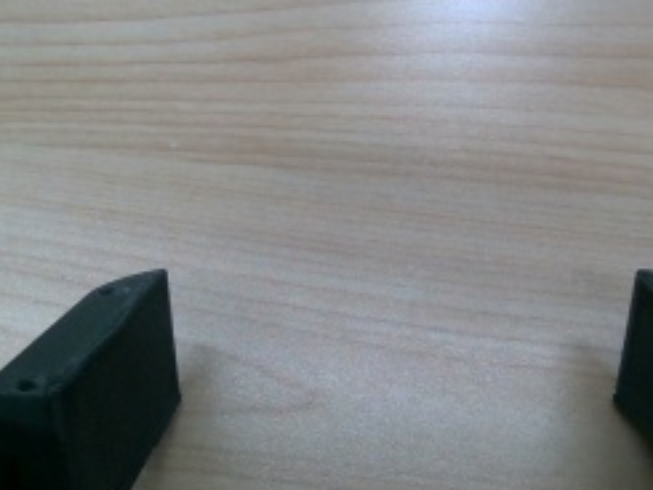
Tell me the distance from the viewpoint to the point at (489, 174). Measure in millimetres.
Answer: Roughly 126 mm.
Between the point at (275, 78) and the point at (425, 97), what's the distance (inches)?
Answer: Roughly 1.4 in.
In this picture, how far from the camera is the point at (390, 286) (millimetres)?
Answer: Roughly 114 mm.
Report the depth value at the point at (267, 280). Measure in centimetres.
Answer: Roughly 11.5 cm.
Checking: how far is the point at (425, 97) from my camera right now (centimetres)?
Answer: Roughly 13.8 cm.
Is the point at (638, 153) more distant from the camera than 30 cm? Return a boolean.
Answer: False
